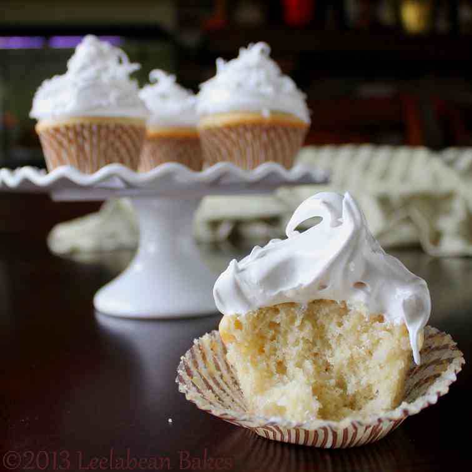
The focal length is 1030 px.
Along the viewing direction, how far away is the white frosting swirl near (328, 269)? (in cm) about 32 centimetres
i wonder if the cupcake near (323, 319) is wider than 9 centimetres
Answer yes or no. no
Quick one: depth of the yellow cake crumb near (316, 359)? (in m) about 0.34 metres
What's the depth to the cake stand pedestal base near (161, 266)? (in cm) about 55 centimetres
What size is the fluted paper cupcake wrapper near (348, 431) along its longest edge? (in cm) about 9 centimetres
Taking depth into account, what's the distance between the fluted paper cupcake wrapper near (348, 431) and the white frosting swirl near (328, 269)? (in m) about 0.05 metres
